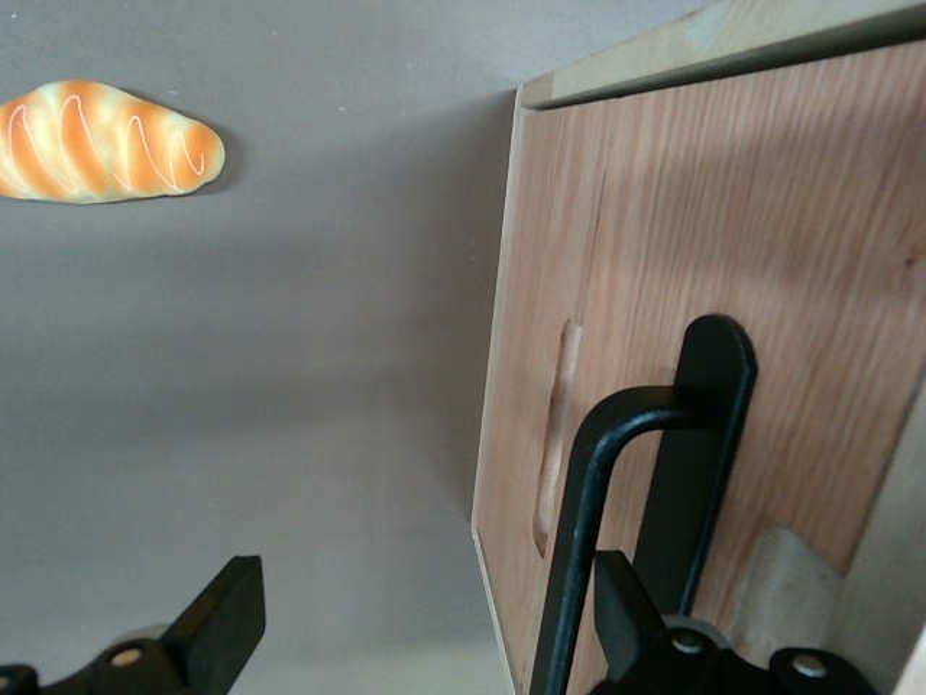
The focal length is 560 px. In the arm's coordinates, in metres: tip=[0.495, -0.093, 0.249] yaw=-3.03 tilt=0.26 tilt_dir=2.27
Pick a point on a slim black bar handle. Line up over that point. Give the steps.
Slim black bar handle: at (579, 500)
Going straight down, the gripper lands at: (396, 302)
Gap right in the picture ≈ 0.041 m
Gap up in the picture ≈ 0.017 m, ignoring height (the point only appears below the landing spot because of the viewpoint)
Picture right, in the arm's axes = (cos(yaw), sin(yaw)) = (cos(-3.03), sin(-3.03)) = (-0.994, -0.111)
Picture up, in the arm's axes = (-sin(yaw), cos(yaw)) = (0.111, -0.994)
Move = gap right × picture right + gap up × picture up = 0.041 × (-0.994, -0.111) + 0.017 × (0.111, -0.994) = (-0.039, -0.021) m
New position = tip + move = (0.495, -0.093) + (-0.039, -0.021) = (0.456, -0.114) m
Distance to move = √((-0.039)² + (-0.021)²) = 0.044 m
Lined up before moving (within 0.02 m)? 0.044 ≥ 0.02, so no
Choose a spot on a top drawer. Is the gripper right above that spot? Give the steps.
Top drawer: at (724, 290)
Going straight down, the gripper lands at: (396, 302)
Gap right in the picture ≈ 0.079 m
Gap up in the picture ≈ 0.071 m
Picture right, in the arm's axes = (cos(yaw), sin(yaw)) = (cos(-3.03), sin(-3.03)) = (-0.994, -0.111)
Picture up, in the arm's axes = (-sin(yaw), cos(yaw)) = (0.111, -0.994)
Move = gap right × picture right + gap up × picture up = 0.079 × (-0.994, -0.111) + 0.071 × (0.111, -0.994) = (-0.071, -0.079) m
New position = tip + move = (0.495, -0.093) + (-0.071, -0.079) = (0.424, -0.172) m
Distance to move = √((-0.071)² + (-0.079)²) = 0.106 m
Lined up (within 0.02 m)? 0.106 ≥ 0.02, so no
